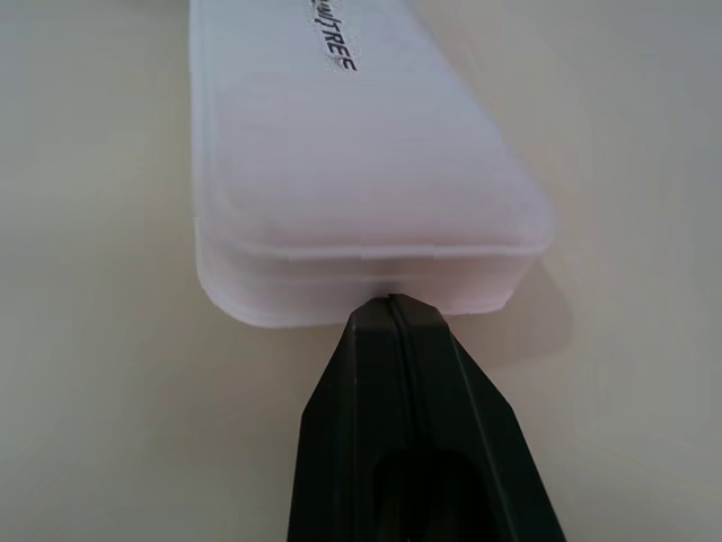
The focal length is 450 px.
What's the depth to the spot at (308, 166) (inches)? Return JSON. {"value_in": 3.6}
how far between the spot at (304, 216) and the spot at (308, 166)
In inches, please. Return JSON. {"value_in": 0.6}
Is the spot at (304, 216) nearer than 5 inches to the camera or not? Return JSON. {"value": true}
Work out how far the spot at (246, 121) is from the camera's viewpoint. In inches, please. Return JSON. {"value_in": 3.8}
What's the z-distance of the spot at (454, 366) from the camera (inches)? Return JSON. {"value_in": 2.6}
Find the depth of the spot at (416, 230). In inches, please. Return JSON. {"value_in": 3.4}
